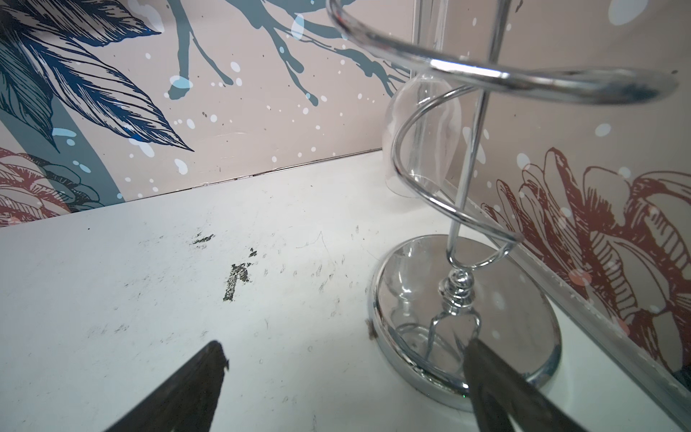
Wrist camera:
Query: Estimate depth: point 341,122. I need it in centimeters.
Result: 46.9 centimeters
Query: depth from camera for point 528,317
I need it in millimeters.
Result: 190 millimeters
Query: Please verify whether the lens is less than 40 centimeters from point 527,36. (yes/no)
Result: Yes
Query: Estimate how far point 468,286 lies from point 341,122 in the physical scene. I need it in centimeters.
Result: 36.6 centimeters
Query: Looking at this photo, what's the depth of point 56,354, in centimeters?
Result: 21.6 centimeters
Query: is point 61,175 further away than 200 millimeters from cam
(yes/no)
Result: Yes
